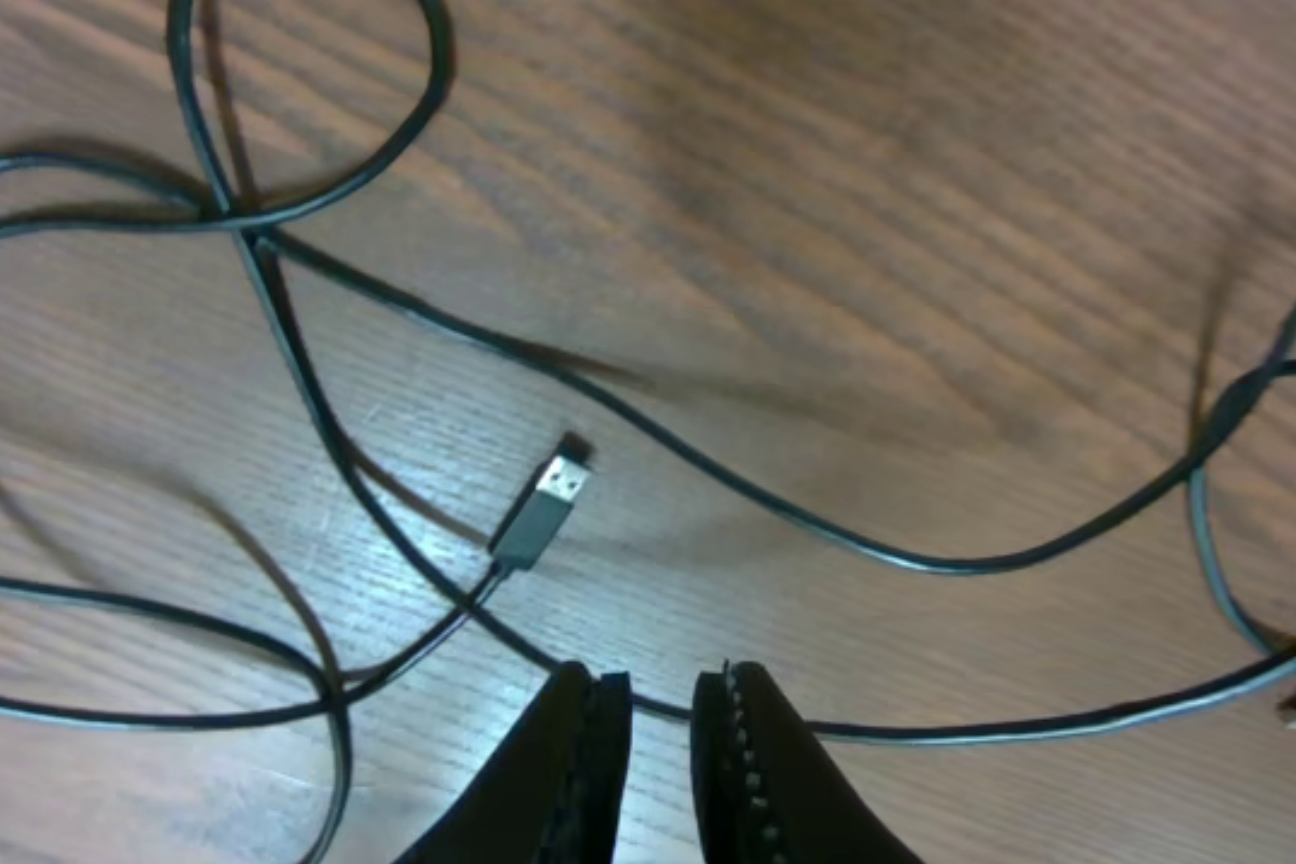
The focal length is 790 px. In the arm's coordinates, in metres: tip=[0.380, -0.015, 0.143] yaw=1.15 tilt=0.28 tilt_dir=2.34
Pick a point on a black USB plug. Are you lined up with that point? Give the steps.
Black USB plug: pixel (541, 508)
Spot straight below the gripper: (607, 446)
Gap right in the picture ≈ -0.021 m
Gap up in the picture ≈ -0.017 m
Picture right, in the arm's axes = (cos(yaw), sin(yaw)) = (cos(1.15), sin(1.15)) = (0.408, 0.913)
Picture up, in the arm's axes = (-sin(yaw), cos(yaw)) = (-0.913, 0.408)
Move = gap right * picture right + gap up * picture up = -0.021 * (0.408, 0.913) + (-0.017) * (-0.913, 0.408) = (0.007, -0.026) m
Target = tip + move = (0.380, -0.015) + (0.007, -0.026) = (0.387, -0.041) m
Distance to move = sqrt(0.007^2 + (-0.026)^2) = 0.027 m
Lined up (within 0.02 m)? 0.027 >= 0.02, so no
